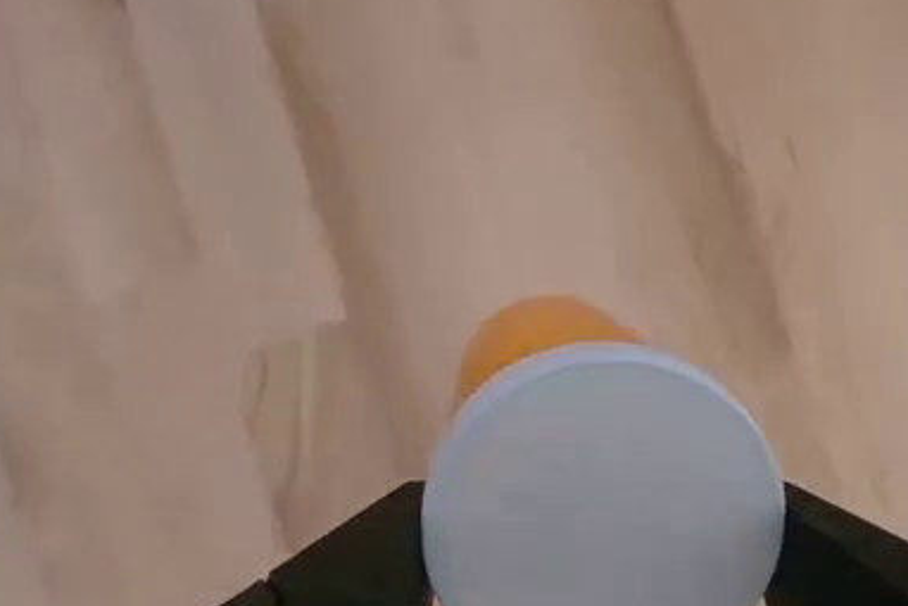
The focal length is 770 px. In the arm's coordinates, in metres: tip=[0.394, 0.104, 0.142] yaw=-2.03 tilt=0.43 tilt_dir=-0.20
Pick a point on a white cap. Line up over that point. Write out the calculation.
White cap: pixel (604, 516)
Going straight down, the gripper lands at: (605, 504)
Offset right in the image ~ 0.000 m
Offset up in the image ~ 0.001 m
Image right, in the arm's axes = (cos(yaw), sin(yaw)) = (cos(-2.03), sin(-2.03)) = (-0.443, -0.896)
Image up, in the arm's axes = (-sin(yaw), cos(yaw)) = (0.896, -0.443)
Move = offset right * image right + offset up * image up = 0.000 * (-0.443, -0.896) + 0.001 * (0.896, -0.443) = (0.001, 0.000) m
Goal = tip + move = (0.394, 0.104) + (0.001, 0.000) = (0.395, 0.104) m
Length of the move = sqrt(0.001**2 + 0.000**2) = 0.001 m
Lined up before the move (within 0.02 m)? 0.001 < 0.02, so yes
